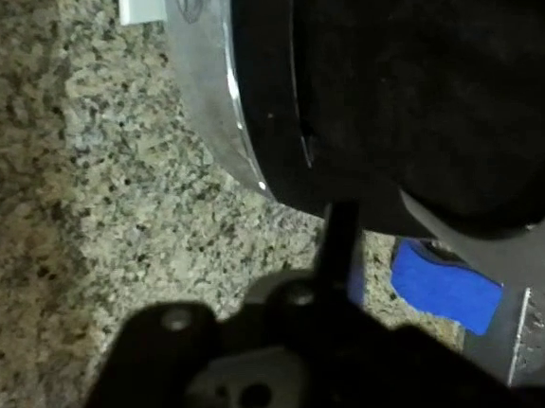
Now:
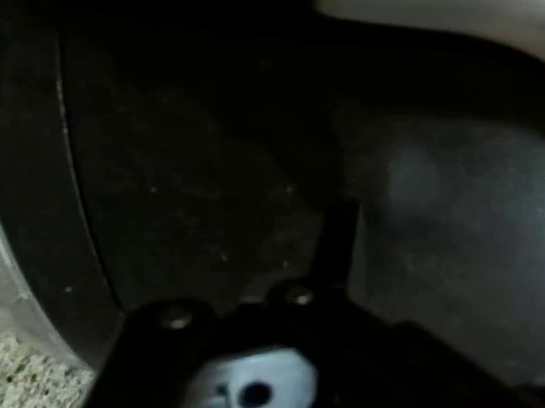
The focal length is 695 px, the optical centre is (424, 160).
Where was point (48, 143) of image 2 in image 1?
out of view
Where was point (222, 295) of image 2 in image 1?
[381, 119]
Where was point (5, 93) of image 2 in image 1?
out of view
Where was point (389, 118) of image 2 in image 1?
out of view
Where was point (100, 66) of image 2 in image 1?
out of view
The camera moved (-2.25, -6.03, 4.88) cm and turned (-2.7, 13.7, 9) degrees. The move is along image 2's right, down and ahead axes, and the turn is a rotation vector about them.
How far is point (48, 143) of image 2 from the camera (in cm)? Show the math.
In image 1: out of view, so can't triangulate
Estimated depth ≈ 20.3 cm
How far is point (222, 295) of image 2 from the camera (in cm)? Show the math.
In image 1: (381, 119)
Lens distortion: small
Without the rotation = (381, 119) rotated by (2.7, -13.7, -9) degrees = (200, 104)
Shift in y = 104 - 295 = -191 px
Pixels from centre = 104 - 160 = -56 px
Depth = (focal length · move down - pixels from centre · move ahead) / shift = (695 · (-6.03) - (-56) · 4.88) / (-191) = (-4190.85 - (-273.28)) / (-191) = -3917.57 / (-191) = 20.5 cm
